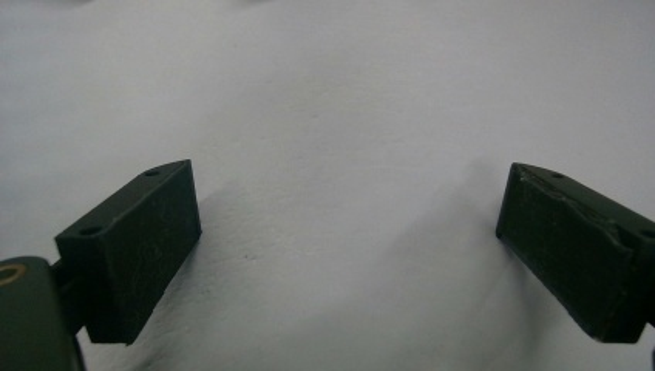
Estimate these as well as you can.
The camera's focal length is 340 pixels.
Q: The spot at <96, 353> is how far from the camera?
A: 0.08 m
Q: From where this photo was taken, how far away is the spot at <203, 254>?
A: 0.10 m
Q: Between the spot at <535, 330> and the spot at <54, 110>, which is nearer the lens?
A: The spot at <535, 330>
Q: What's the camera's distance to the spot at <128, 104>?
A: 0.12 m
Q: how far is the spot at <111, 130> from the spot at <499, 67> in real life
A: 0.14 m
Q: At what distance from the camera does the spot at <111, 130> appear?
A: 0.11 m
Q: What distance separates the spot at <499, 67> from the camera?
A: 0.13 m
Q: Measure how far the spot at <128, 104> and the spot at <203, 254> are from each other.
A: 0.06 m
